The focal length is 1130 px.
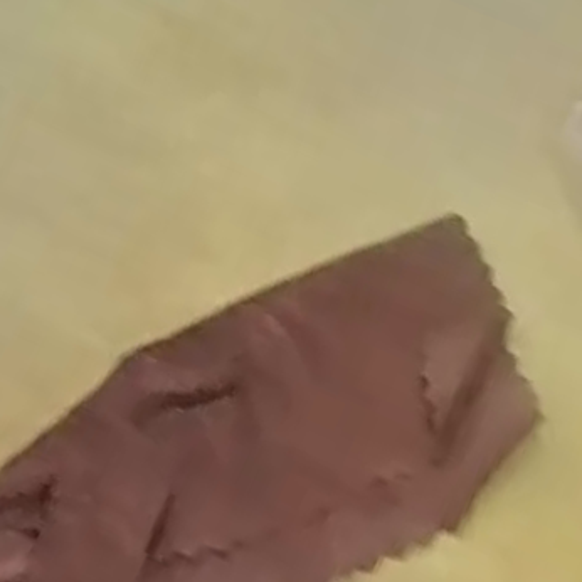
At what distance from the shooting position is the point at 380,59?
2.229 ft

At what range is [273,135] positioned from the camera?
0.667m

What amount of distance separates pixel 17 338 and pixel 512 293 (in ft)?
0.895

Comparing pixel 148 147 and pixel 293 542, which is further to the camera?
pixel 148 147

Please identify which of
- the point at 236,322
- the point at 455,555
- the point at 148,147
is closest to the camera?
the point at 455,555

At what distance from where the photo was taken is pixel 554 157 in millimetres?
629

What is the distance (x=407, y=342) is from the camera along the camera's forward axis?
571 millimetres

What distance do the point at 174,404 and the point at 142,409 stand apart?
1.6cm

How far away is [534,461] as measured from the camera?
557 millimetres

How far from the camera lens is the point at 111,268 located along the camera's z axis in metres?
0.650

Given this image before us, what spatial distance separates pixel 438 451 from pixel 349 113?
0.217 meters

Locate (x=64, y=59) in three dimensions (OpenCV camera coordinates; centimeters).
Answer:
(-13.8, -14.2, 70.1)

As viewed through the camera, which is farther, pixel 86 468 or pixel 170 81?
pixel 170 81

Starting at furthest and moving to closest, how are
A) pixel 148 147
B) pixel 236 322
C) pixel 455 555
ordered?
pixel 148 147, pixel 236 322, pixel 455 555

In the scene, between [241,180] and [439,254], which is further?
[241,180]

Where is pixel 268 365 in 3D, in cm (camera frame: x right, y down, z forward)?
(-1.1, 3.8, 58.5)

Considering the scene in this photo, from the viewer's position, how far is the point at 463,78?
66.7cm

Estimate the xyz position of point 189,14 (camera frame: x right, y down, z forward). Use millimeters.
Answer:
(-63, -171, 698)

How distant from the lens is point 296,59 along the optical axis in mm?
682

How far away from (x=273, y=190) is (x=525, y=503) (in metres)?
0.229

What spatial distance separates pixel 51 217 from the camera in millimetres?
661

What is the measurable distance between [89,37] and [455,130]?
0.769 ft

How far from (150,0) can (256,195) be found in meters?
0.151
